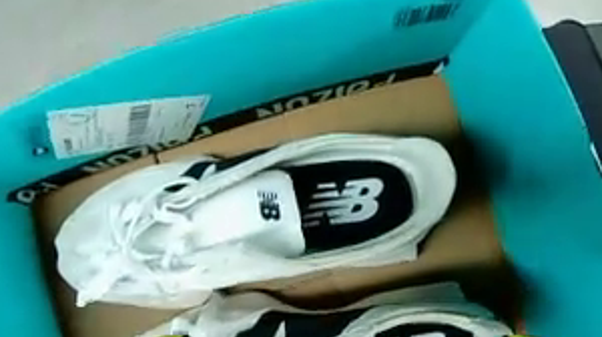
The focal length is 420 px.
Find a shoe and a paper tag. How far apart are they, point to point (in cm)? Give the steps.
Shoe: at (171, 233), depth: about 24.0 cm
Paper tag: at (101, 129), depth: about 24.3 cm
Difference across the image: about 8.7 cm
Depth difference = 24.3 - 24.0 = 0.3 cm
Total distance = sqrt(difference across the image^2 + depth difference^2) = sqrt(8.7^2 + 0.3^2) = 8.7 cm
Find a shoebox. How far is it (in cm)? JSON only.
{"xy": [444, 59], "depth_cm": 32.2}
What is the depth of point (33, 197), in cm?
30.4
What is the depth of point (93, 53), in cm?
116.1
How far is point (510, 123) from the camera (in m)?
0.265
